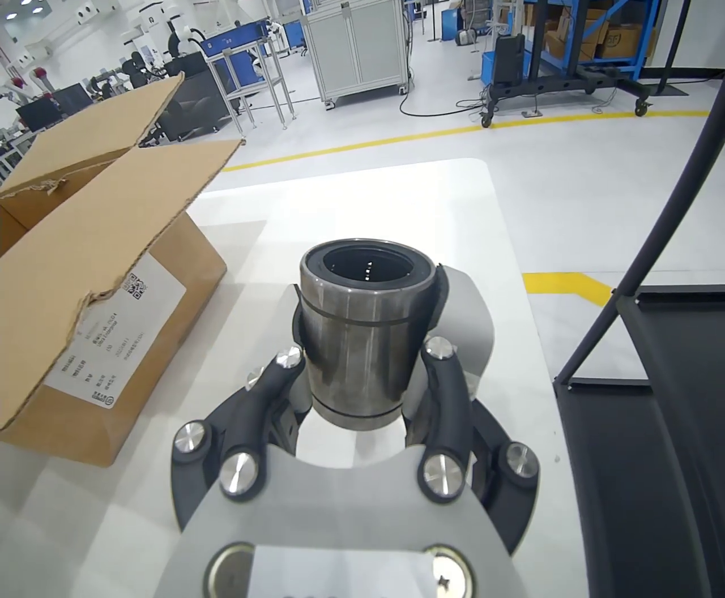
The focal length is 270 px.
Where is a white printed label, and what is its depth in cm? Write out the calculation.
Position in the image: (116, 330)
Opposite edges: (74, 396), (159, 263)
Span in the image = √((159 − 74)² + (396 − 263)²) = 158 px
Actual span ≈ 12.7 cm
Depth = focal length × actual span ÷ span in the image = 270 × 12.7 ÷ 158 = 21.7 cm
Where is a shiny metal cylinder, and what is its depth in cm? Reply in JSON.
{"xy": [369, 299], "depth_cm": 8.3}
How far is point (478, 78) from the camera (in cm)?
257.1
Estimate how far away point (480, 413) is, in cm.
8.1
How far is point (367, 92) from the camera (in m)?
3.048
